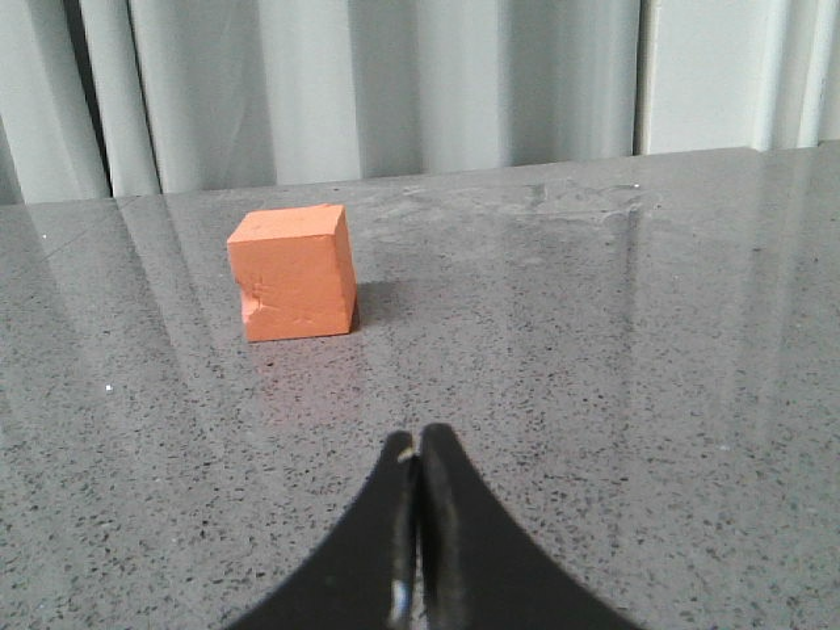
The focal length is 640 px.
Operator: Judging by the image, how wide do you think the orange cube is? Roughly is fine.
Robot: 7cm
Operator: Guess how far the orange cube is from the lens. Roughly is fine.
Robot: 35cm
